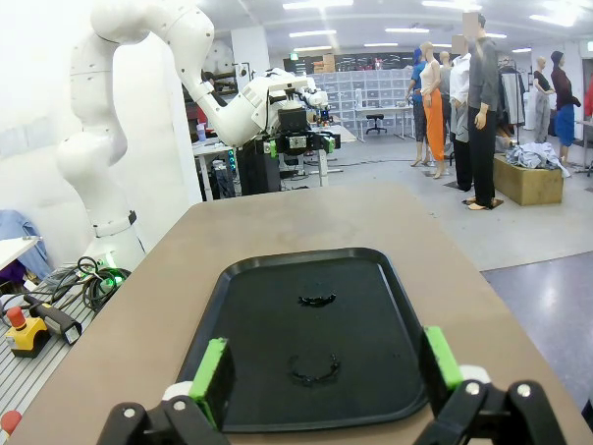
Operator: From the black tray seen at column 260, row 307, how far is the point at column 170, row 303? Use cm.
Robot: 14.9 cm
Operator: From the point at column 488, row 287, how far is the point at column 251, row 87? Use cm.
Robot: 59.0 cm
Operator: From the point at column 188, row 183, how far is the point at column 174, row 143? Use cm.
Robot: 23.0 cm
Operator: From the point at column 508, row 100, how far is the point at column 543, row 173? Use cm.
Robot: 146.0 cm
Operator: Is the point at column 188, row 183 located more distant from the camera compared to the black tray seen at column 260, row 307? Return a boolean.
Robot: true
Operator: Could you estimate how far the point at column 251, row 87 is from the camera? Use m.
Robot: 0.708 m
